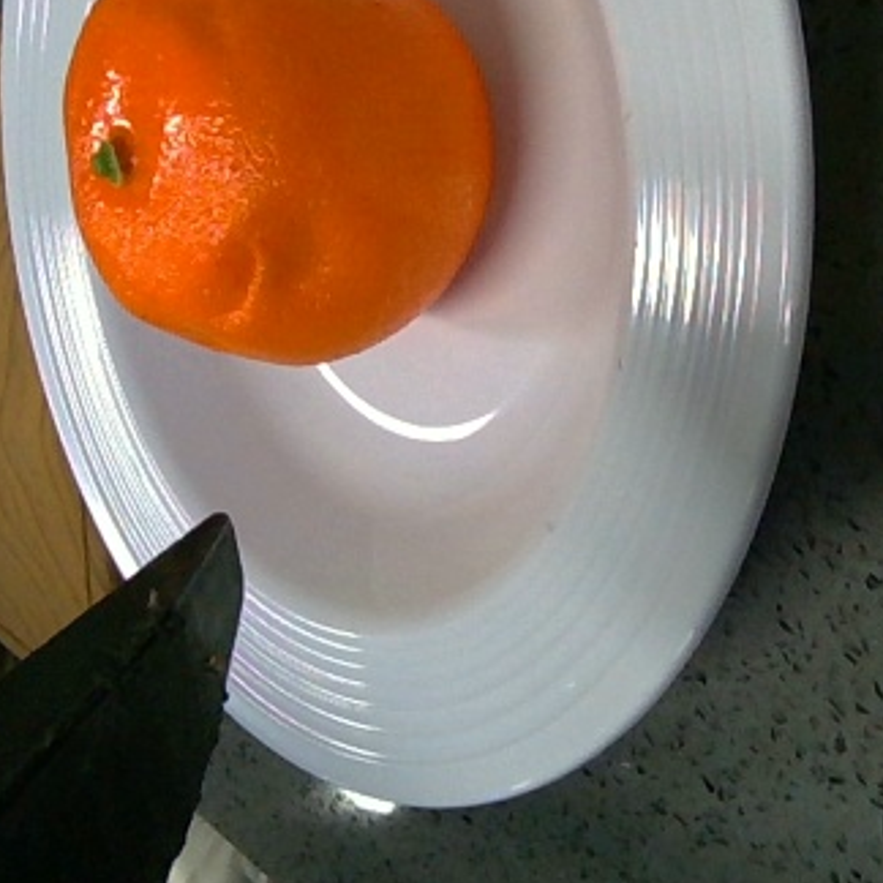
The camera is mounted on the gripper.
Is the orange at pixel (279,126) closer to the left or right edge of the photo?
left
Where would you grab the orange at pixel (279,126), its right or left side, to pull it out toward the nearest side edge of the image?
left
